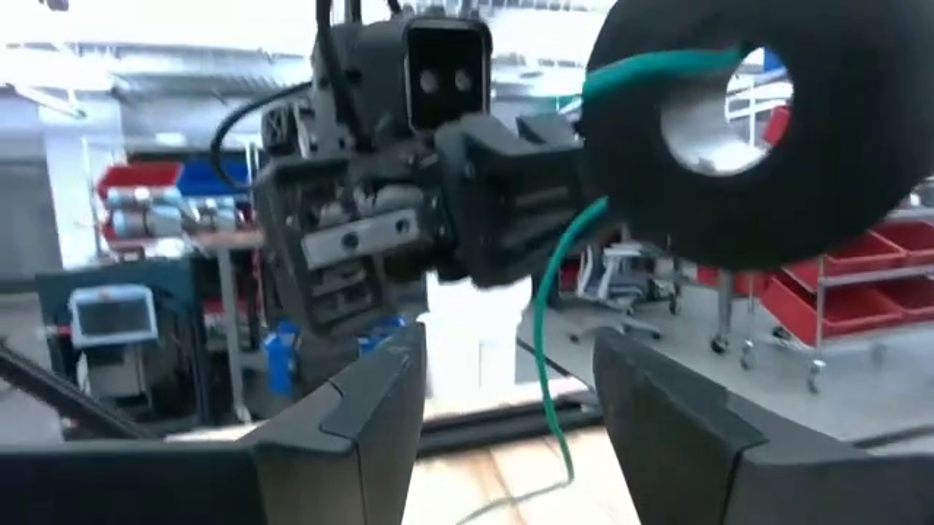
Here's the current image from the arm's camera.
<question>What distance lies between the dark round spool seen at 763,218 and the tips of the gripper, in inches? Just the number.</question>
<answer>2.3</answer>
